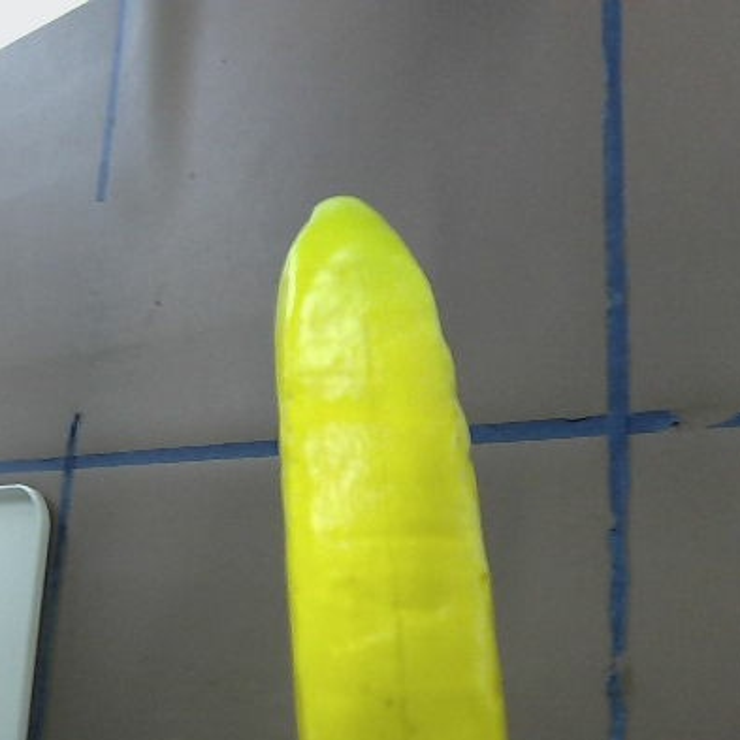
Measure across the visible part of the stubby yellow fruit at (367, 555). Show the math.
True span ≈ 2.9 cm
Edge pixels: (289, 563), (482, 545)
Apparent span = √((482 − 289)² + (563 − 545)²) = 194 px
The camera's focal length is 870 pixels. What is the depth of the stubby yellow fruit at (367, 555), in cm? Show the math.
Distance from the camera = focal length × true span / apparent span = 870 × 2.9 / 194 = 13.0 cm
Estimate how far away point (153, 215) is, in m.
0.654
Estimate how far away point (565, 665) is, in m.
0.402
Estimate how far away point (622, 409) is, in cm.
40.9
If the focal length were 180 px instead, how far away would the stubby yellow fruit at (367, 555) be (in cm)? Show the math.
Distance from the camera = focal length × true span / apparent span = 180 × 2.9 / 194 = 2.7 cm
